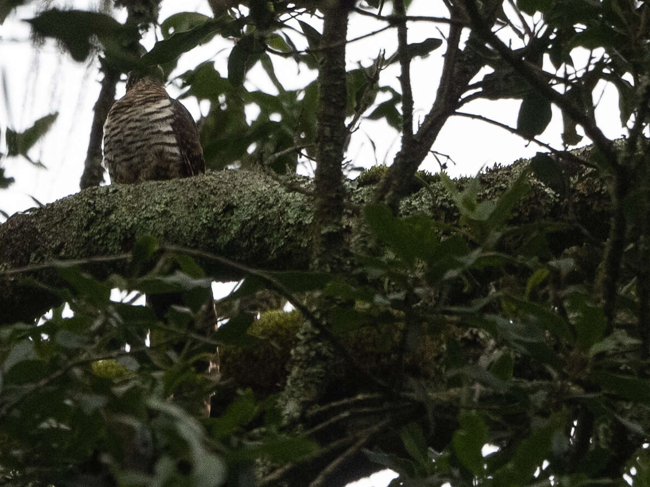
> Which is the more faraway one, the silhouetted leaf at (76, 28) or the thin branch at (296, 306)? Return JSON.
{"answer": "thin branch"}
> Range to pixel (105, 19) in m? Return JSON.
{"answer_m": 1.43}
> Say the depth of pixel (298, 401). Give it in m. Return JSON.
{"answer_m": 1.84}
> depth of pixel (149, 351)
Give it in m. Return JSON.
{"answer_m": 1.66}
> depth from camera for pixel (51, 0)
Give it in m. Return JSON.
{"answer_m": 1.42}
